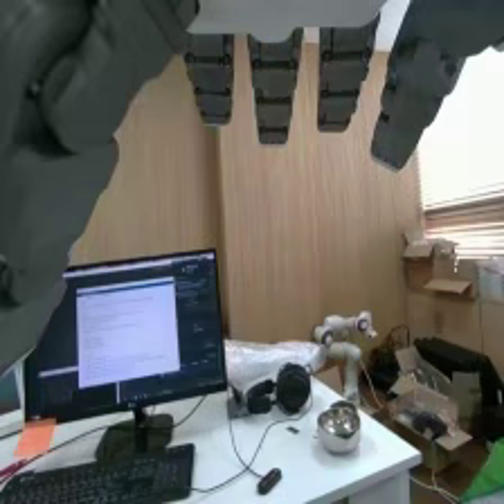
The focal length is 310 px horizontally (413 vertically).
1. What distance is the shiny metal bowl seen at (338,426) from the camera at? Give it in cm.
Approximately 76.6 cm.
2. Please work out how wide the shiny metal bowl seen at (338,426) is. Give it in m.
Approximately 0.100 m.
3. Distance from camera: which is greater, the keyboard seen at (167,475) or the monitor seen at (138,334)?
The monitor.
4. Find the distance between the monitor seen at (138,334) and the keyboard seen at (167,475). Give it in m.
Approximately 0.306 m.
